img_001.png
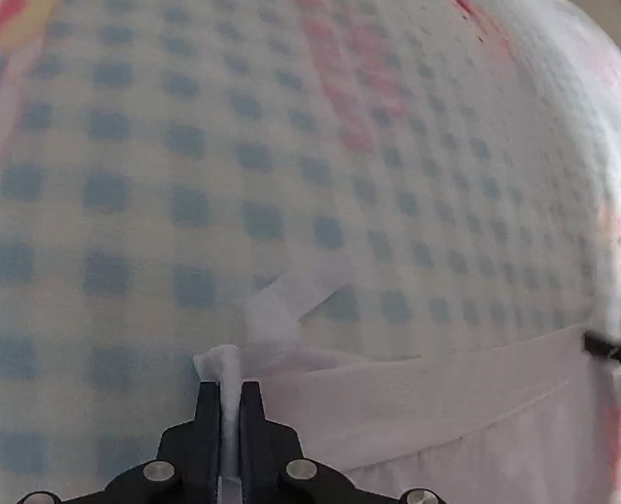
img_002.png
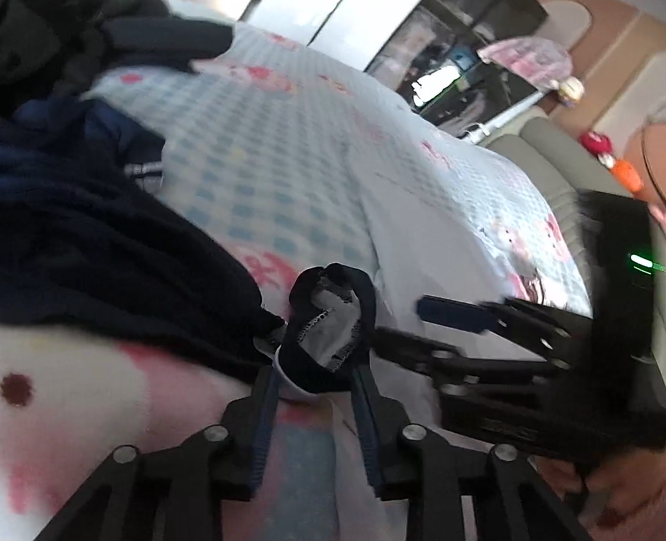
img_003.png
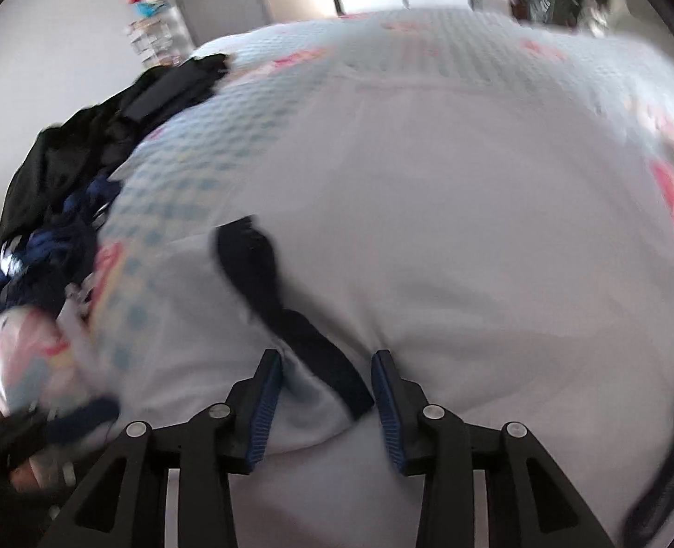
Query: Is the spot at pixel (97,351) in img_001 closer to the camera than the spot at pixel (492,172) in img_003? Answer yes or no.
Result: Yes.
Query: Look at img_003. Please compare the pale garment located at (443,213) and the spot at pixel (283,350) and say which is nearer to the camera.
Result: The spot at pixel (283,350).
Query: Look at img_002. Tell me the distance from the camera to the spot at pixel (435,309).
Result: 18.8cm.
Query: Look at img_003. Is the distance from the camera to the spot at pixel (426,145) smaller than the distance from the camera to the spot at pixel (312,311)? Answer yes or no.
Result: No.
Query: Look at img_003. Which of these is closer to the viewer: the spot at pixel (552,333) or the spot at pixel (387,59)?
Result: The spot at pixel (552,333).
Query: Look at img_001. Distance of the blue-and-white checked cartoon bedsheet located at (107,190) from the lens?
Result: 10.4cm.
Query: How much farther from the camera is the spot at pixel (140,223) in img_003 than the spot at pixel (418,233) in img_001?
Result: 3.5cm.
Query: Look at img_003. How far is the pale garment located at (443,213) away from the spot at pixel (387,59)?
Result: 37.6cm.
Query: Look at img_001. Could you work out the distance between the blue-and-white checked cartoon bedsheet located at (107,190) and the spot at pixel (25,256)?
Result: 3.2cm.
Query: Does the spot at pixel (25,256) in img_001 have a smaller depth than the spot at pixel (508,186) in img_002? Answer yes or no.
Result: Yes.
